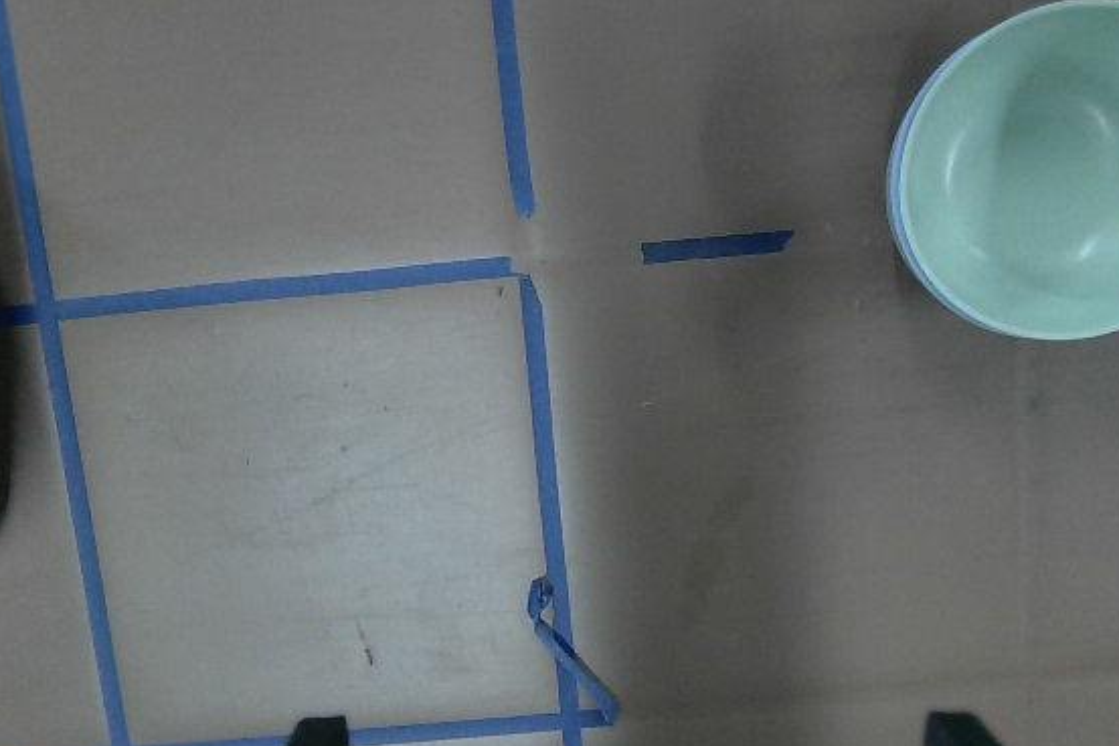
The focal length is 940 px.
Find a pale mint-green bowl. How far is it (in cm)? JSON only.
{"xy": [1053, 162], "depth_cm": 43.5}
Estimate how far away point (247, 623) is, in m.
0.49
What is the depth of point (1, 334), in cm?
46.5
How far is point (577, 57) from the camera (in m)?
0.44
